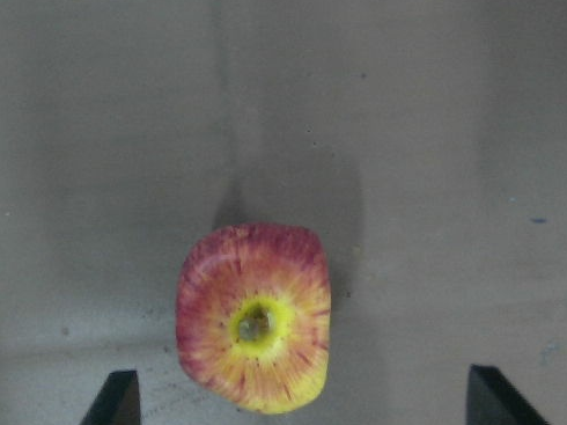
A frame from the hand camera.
Input: Let's figure out how wide the apple is. Tell me briefly.
Output: Just about 5.2 cm.
Input: How far does the apple lie from the point of view of this shot? Tell me briefly.
Output: Looks like 18.1 cm.
